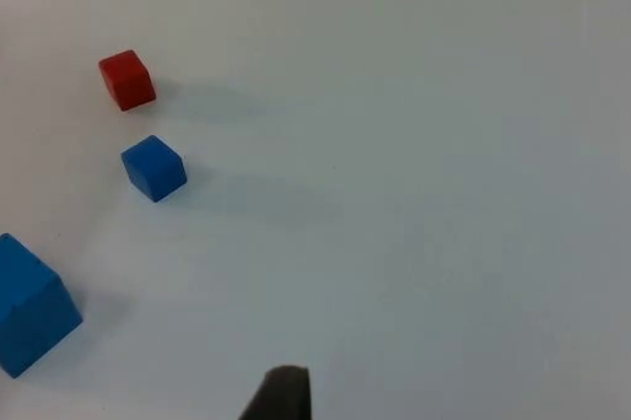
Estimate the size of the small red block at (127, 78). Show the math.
True span ~ 3.9 cm
Opposite edges: (118, 54), (137, 105)
Apparent span = sqrt((137 - 118)**2 + (105 - 54)**2) = 54 px
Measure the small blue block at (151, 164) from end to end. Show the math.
True span ~ 3.9 cm
Opposite edges: (137, 142), (170, 191)
Apparent span = sqrt((170 - 137)**2 + (191 - 142)**2) = 59 px
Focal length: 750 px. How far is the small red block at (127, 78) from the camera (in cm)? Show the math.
Distance from the camera = focal length * true span / apparent span = 750 * 3.9 / 54 = 54.2 cm
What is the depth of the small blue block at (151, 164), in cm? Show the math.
Distance from the camera = focal length * true span / apparent span = 750 * 3.9 / 59 = 49.6 cm
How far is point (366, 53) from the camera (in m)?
0.620
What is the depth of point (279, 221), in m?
0.502
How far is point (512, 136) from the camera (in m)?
0.555
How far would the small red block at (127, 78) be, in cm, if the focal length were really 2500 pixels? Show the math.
Distance from the camera = focal length * true span / apparent span = 2500 * 3.9 / 54 = 180.6 cm
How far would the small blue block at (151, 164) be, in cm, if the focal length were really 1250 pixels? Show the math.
Distance from the camera = focal length * true span / apparent span = 1250 * 3.9 / 59 = 82.6 cm
